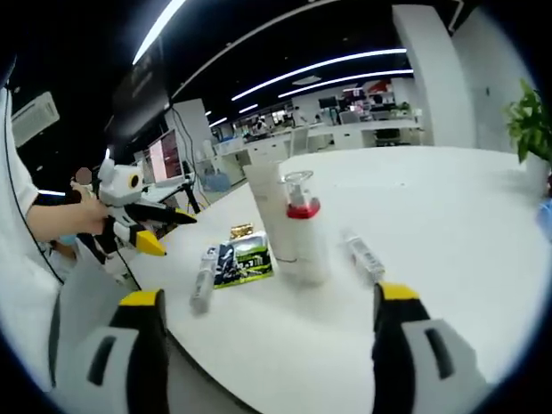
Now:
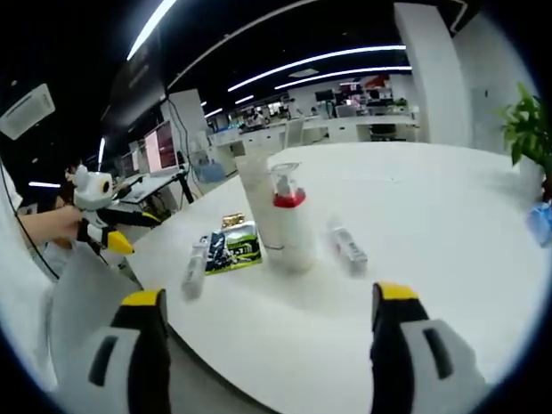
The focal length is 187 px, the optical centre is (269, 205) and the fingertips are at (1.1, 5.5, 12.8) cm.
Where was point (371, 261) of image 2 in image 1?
[388, 271]
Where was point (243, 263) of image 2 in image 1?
[253, 277]
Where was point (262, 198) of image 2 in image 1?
[275, 210]
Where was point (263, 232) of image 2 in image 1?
[275, 244]
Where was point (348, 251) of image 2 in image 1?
[364, 262]
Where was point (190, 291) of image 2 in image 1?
[199, 306]
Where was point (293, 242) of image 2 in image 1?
[306, 254]
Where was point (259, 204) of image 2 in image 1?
[272, 215]
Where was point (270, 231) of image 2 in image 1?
[282, 243]
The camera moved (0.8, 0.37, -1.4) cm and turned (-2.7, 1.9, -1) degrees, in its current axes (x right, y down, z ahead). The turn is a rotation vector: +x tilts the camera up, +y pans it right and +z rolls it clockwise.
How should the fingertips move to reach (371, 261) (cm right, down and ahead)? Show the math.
In image 1: (388, 271)
Lens distortion: too large to triangulate
Depth by eye ≈ 25.4 cm
Right of the camera ≈ 16.2 cm
Down from the camera ≈ 8.8 cm
From the fingertips = (right, down, depth) − fingertips = (16.2, 8.8, 25.4) − (1.1, 5.5, 12.8) = (15.1, 3.3, 12.6) cm
If I closed now, would that point be between the fingertips? no
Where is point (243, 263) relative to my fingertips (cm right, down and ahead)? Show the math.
In image 1: (253, 277)
Lens distortion: small
With the camera's turn undone = (253, 277) rotated by (2.7, -1.9, 1) degrees = (246, 267)
Parallax in y = 267 − 263 = 4 px, too small to triangulate
Depth by eye ≈ 33.2 cm
Right of the camera ≈ -4.7 cm
Down from the camera ≈ 10.8 cm
From the fingertips = (right, down, depth) − fingertips = (-4.7, 10.8, 33.2) − (1.1, 5.5, 12.8) = (-5.8, 5.3, 20.4) cm
If I closed now, would that point be between the fingertips? no
